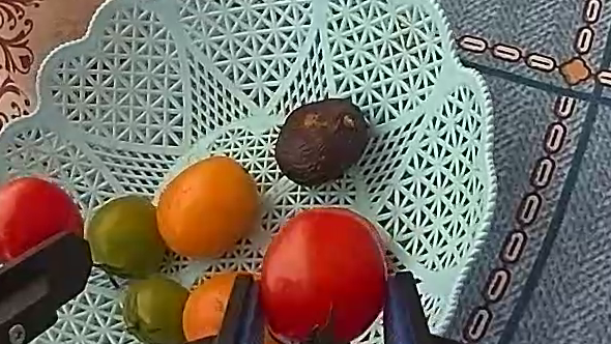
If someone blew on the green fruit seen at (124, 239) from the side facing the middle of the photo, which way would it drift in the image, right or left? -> left
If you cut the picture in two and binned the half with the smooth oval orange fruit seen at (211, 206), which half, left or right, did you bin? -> left
